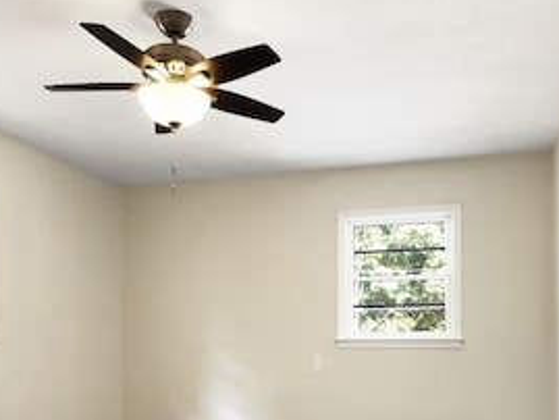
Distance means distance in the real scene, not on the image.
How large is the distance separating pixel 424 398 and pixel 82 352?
2.77 meters

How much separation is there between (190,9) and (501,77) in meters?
1.77

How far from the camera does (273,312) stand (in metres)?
5.66

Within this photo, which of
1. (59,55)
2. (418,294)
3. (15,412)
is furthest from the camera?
(418,294)

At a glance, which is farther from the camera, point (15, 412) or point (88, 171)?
point (88, 171)

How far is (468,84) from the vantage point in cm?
378

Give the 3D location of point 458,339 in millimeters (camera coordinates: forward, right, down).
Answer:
(5180, 1367, 1010)

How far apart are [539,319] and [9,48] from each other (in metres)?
4.01

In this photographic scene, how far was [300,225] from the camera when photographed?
569 centimetres

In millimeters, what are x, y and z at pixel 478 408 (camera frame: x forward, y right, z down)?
(5058, 1500, 1509)

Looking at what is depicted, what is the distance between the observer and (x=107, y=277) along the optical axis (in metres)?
5.86

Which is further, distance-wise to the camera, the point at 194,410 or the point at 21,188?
the point at 194,410

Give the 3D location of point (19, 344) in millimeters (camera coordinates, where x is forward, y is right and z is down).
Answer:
(4659, -1856, 960)

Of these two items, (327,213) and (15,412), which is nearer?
(15,412)

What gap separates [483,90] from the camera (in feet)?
12.7

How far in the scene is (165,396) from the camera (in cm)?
584

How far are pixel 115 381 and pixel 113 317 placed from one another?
1.88ft

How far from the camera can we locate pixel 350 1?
111 inches

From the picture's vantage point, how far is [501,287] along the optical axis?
203 inches

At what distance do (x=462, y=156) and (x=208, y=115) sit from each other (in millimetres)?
2164

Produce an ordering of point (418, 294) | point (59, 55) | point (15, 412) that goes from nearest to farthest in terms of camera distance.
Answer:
point (59, 55)
point (15, 412)
point (418, 294)

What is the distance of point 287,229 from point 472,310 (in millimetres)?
1628

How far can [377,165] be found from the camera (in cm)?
555
